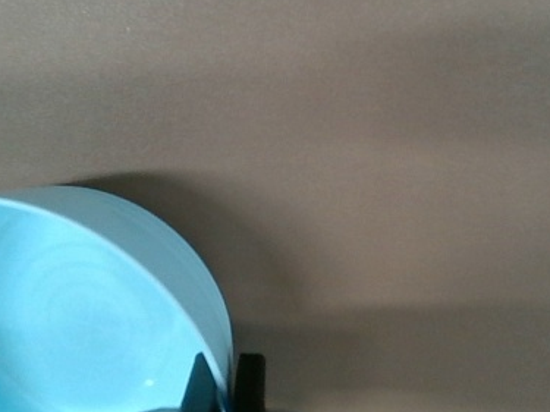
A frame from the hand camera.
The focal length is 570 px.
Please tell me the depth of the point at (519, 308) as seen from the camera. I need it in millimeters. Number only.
169
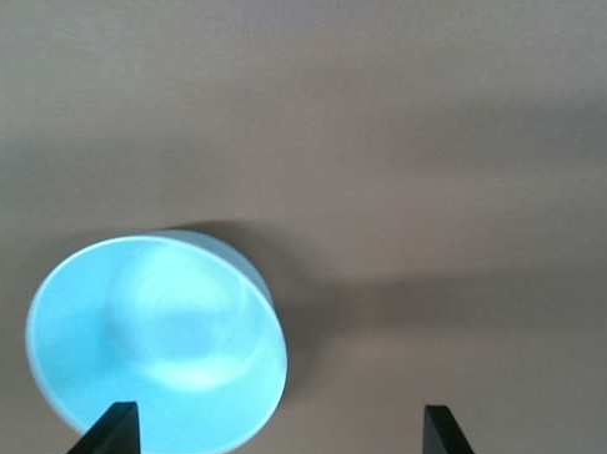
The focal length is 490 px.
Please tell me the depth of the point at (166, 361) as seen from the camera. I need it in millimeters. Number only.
269
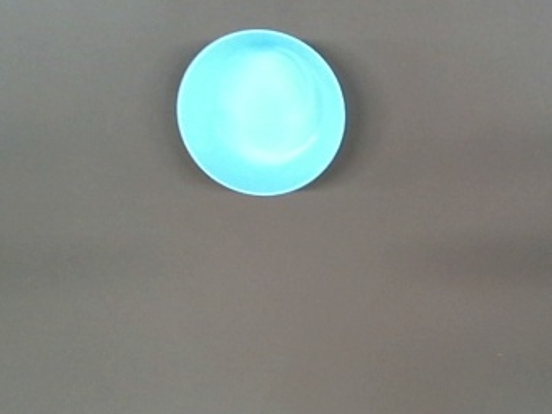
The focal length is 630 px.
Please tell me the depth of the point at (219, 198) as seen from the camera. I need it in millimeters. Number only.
527
